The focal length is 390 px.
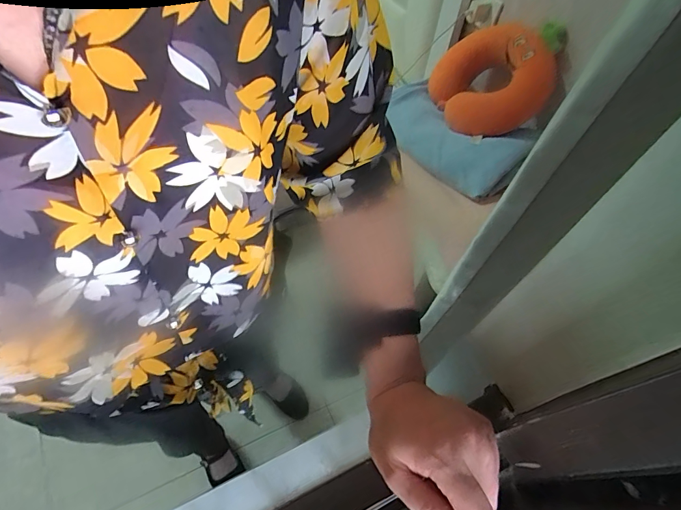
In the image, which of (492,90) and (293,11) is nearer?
(293,11)

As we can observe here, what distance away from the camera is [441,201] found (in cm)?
108.7

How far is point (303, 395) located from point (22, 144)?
1152 millimetres

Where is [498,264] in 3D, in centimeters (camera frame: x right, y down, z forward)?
(24.6, 1.5, 60.9)

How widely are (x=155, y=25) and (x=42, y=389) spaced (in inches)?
9.61

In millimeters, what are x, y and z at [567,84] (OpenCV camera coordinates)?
(517, -389, 890)

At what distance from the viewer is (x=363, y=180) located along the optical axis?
326 mm

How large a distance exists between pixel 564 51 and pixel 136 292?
104.1cm

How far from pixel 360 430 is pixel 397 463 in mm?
482

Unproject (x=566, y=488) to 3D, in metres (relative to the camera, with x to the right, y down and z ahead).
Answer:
(0.158, 0.163, 0.273)

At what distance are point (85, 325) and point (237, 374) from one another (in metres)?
0.196

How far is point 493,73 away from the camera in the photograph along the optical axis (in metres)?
1.057

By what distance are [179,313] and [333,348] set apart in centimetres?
99.0

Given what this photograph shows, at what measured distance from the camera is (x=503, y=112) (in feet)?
3.227

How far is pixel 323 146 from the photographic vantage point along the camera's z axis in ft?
1.038

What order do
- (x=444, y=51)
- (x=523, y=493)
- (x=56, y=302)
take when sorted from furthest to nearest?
(x=444, y=51), (x=523, y=493), (x=56, y=302)

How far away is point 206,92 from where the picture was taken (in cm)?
20.7

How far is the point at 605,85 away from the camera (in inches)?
15.06

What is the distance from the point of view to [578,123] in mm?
407

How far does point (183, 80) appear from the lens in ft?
0.654

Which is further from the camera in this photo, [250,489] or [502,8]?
[502,8]

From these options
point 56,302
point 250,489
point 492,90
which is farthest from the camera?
point 492,90

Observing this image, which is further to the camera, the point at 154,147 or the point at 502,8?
the point at 502,8
